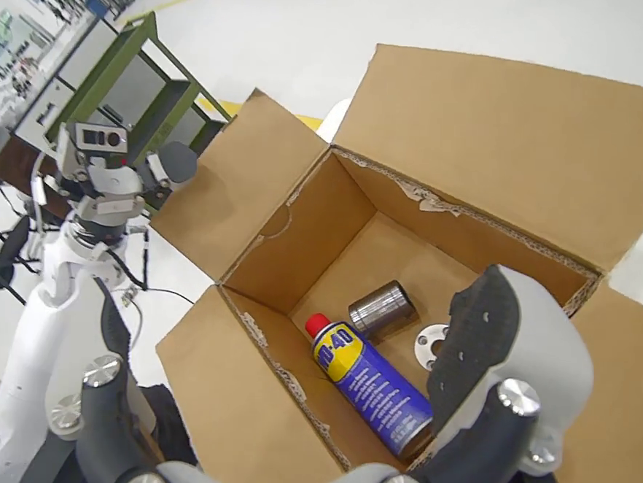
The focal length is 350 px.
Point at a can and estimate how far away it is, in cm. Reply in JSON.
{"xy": [372, 390], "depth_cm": 38.0}
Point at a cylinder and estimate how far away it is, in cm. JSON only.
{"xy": [383, 315], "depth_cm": 42.8}
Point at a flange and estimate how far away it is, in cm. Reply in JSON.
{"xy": [430, 339], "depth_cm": 40.3}
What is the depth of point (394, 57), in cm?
36.9
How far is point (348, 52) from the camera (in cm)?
184.7
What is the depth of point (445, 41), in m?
1.503
